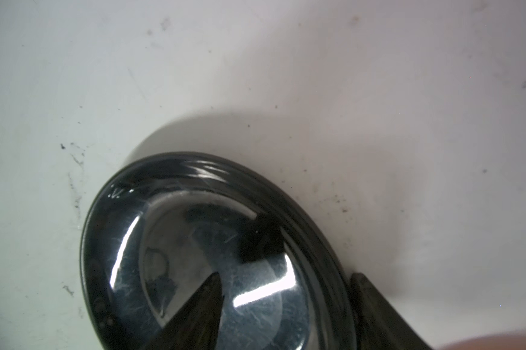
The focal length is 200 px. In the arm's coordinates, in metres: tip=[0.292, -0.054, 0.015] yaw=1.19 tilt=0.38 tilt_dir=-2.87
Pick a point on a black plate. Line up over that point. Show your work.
Black plate: pixel (184, 239)
Going straight down, the gripper lands at: (282, 283)
Offset right in the picture ≈ -0.052 m
Offset up in the picture ≈ 0.015 m
Picture right, in the arm's axes = (cos(yaw), sin(yaw)) = (cos(1.19), sin(1.19)) = (0.372, 0.928)
Picture up, in the arm's axes = (-sin(yaw), cos(yaw)) = (-0.928, 0.372)
Move = offset right × picture right + offset up × picture up = -0.052 × (0.372, 0.928) + 0.015 × (-0.928, 0.372) = (-0.033, -0.043) m
Goal = tip + move = (0.292, -0.054) + (-0.033, -0.043) = (0.259, -0.097) m
Distance to move = √((-0.033)² + (-0.043)²) = 0.054 m
Lined up before moving (within 0.02 m)? 0.054 ≥ 0.02, so no
